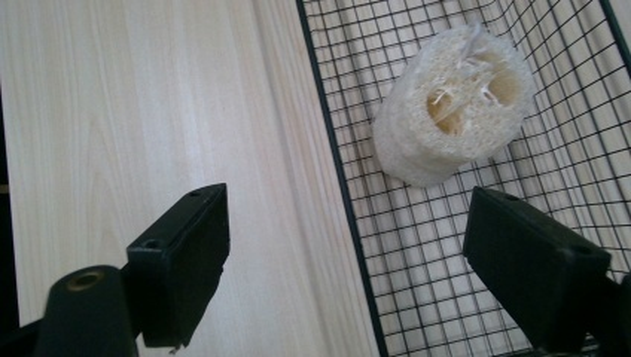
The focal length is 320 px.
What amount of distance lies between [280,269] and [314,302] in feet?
0.104

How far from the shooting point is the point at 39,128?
0.246m

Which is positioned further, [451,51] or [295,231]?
[295,231]

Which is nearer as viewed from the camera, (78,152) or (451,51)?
(451,51)

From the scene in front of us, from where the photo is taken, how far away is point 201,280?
78mm

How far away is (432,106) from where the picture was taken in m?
0.151

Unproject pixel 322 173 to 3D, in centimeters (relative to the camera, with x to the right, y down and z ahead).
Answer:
(0.5, -0.3, 23.0)

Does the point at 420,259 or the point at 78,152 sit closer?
the point at 420,259

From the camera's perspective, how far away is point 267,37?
0.811 ft

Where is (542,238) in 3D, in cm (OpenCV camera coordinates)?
(4.8, 1.3, 6.8)

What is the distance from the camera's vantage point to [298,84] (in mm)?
240

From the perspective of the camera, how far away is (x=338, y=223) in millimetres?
224

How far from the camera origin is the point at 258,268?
0.222 meters

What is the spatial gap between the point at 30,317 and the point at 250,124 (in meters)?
0.205

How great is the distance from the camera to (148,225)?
0.231m

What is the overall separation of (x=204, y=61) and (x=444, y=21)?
183mm

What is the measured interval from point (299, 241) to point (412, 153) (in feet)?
0.328
